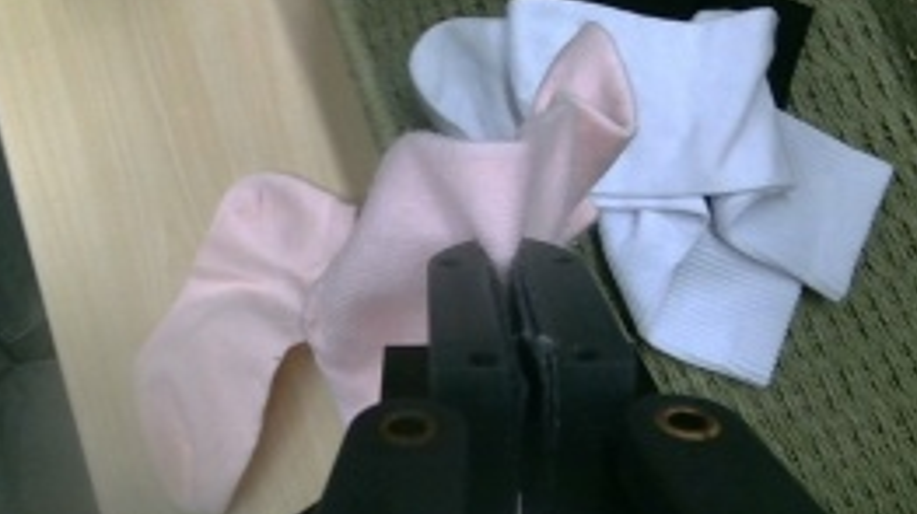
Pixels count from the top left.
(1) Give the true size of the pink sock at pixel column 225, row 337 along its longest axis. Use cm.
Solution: approx. 15.5 cm
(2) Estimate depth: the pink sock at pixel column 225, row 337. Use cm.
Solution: approx. 35.6 cm
